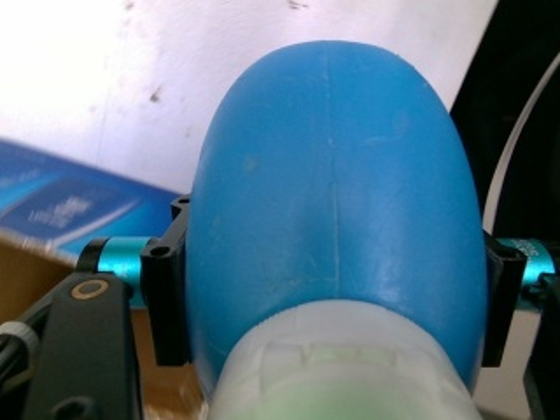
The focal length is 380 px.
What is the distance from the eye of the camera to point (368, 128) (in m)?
0.078

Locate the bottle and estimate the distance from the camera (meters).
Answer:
[331,193], 0.072 meters

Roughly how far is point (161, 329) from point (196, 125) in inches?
11.26

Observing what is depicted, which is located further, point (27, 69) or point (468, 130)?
point (468, 130)

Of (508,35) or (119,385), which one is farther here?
(508,35)

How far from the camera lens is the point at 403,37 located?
1.065ft

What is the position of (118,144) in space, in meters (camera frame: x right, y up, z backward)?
(-0.149, 0.061, -0.351)

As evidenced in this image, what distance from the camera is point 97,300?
0.227 ft

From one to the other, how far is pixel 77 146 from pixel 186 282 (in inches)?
12.87

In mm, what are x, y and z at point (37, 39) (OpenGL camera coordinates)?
(-208, 146, -324)

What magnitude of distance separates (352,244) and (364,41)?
304 millimetres

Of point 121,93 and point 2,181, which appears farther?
point 121,93

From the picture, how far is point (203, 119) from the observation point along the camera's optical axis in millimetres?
345

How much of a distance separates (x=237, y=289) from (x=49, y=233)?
0.196m

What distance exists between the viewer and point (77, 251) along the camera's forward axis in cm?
21.3

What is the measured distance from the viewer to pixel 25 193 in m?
0.257

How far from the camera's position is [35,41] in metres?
0.324

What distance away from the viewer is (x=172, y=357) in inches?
3.40

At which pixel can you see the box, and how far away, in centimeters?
(25, 205), 24.1 centimeters
